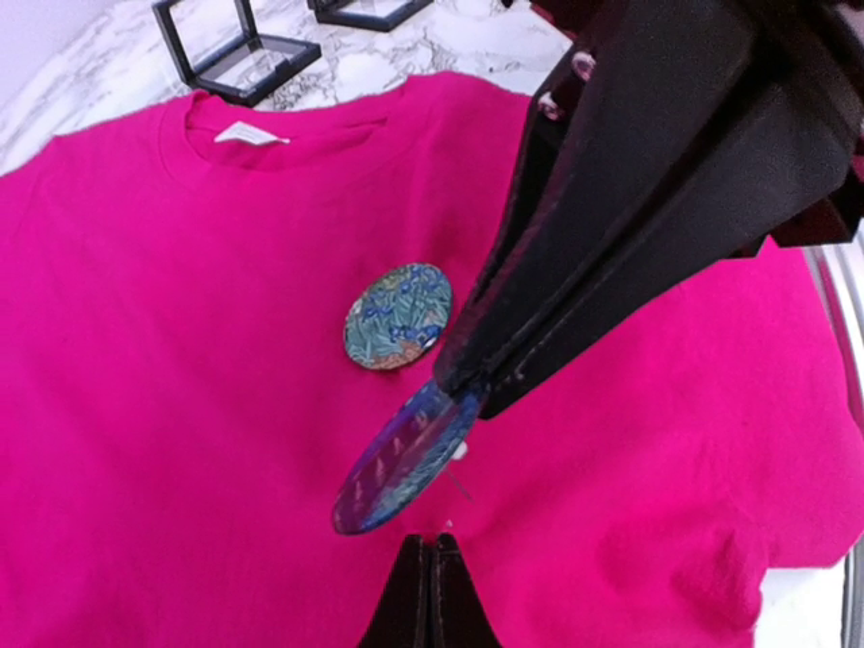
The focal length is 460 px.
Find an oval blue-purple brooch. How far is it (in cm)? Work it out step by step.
Location: (397, 320)
Edges: (356, 361), (443, 274)
Size in the image = sqrt((443 - 356)**2 + (361 - 274)**2) = 123 px
Physical size ~ 4.5 cm
Distance from the camera = focal length * physical size / size in the image = 460 * 4.5 / 123 = 16.8 cm
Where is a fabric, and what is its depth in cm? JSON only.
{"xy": [191, 415], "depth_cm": 15.6}
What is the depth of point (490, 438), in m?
0.147
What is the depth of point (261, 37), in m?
0.284
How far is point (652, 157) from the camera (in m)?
0.056
